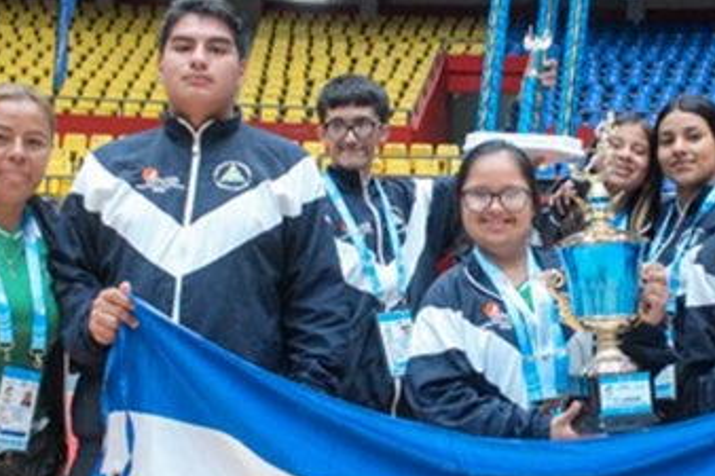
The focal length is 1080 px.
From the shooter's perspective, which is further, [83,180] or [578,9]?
[578,9]

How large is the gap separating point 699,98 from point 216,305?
1.35 m

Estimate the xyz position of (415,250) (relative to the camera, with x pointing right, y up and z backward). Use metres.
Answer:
(0.17, -0.04, -3.11)

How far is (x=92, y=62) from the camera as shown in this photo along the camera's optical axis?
61.8 feet

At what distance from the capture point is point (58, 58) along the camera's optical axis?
16.2 meters

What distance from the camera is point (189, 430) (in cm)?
207

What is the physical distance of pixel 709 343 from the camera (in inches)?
79.4

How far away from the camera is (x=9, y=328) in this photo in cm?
208

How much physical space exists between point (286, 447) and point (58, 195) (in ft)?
40.0

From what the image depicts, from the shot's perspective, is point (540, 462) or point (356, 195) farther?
point (356, 195)

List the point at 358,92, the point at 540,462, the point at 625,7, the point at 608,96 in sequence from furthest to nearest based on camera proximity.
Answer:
the point at 625,7 > the point at 608,96 > the point at 358,92 > the point at 540,462

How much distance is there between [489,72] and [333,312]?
96.2 inches

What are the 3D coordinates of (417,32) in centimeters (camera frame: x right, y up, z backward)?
(113, 380, -2004)

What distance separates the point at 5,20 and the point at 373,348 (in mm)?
18942

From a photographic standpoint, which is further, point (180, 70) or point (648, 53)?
point (648, 53)

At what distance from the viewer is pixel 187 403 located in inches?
81.1

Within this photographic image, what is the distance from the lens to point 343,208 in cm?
294

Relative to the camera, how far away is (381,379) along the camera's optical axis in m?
2.88

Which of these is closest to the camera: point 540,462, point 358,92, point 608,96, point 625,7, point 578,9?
point 540,462

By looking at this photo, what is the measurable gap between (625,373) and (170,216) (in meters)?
0.91

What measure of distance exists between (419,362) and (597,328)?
36 cm

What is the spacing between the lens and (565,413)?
6.63ft

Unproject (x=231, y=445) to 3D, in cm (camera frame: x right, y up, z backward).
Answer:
(-23, -39, -205)
